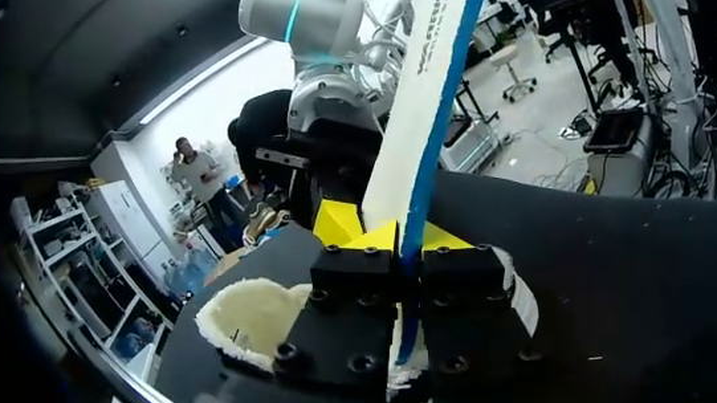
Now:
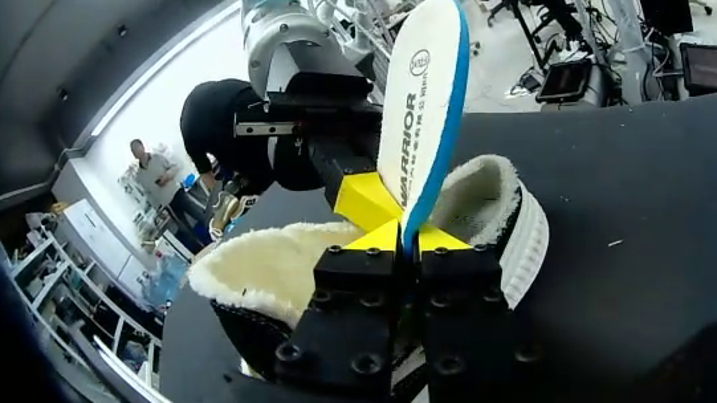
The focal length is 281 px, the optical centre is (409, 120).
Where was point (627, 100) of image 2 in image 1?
[675, 153]
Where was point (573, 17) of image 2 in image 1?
[628, 59]
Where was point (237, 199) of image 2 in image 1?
[275, 212]
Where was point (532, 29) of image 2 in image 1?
[588, 70]
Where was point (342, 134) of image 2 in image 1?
moved
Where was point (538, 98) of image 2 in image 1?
[586, 147]
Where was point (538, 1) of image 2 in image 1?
[595, 41]
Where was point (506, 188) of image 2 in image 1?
hidden
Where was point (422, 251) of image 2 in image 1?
on the gripper
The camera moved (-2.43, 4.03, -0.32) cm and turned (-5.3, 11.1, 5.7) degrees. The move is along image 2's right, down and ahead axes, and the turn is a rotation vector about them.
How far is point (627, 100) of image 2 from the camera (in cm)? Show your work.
Same point in image 1: (675, 153)
Lens distortion: too large to triangulate
Estimated depth ≈ 84.5 cm
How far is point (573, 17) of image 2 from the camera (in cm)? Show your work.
Same point in image 1: (628, 59)
Lens distortion: too large to triangulate
Estimated depth ≈ 159.7 cm
